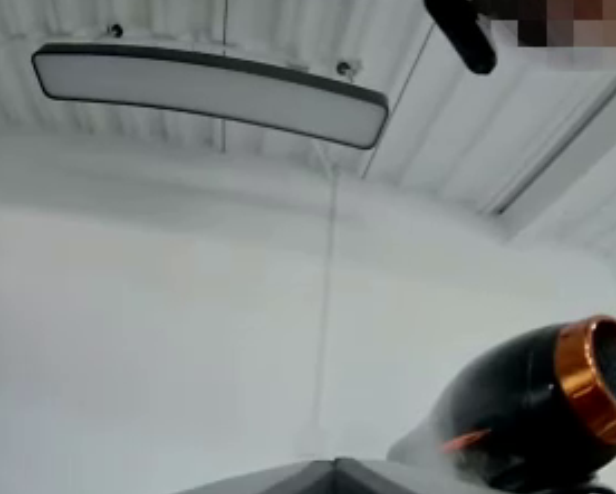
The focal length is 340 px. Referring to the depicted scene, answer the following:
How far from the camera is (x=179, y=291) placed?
48.35 inches

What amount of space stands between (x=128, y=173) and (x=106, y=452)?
117.5cm

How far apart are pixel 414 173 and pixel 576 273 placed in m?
1.21

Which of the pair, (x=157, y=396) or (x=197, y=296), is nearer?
(x=157, y=396)

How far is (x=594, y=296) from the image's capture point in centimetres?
162.3

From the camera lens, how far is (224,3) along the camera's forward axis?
1.08 meters

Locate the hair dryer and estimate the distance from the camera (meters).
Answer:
[547, 403], 0.124 meters

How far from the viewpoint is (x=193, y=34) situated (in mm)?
1183

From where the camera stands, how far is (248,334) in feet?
3.87

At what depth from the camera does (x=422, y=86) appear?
1262 millimetres

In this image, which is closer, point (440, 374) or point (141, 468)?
point (141, 468)

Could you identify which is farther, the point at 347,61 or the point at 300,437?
the point at 347,61

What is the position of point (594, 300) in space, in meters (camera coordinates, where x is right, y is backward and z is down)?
(1.716, -1.602, 0.262)

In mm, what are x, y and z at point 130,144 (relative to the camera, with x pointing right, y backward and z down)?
(-875, -1593, -526)

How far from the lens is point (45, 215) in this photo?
51.69 inches

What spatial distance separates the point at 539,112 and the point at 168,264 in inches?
65.08

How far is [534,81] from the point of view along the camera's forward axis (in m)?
1.14

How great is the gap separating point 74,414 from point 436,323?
1416 millimetres
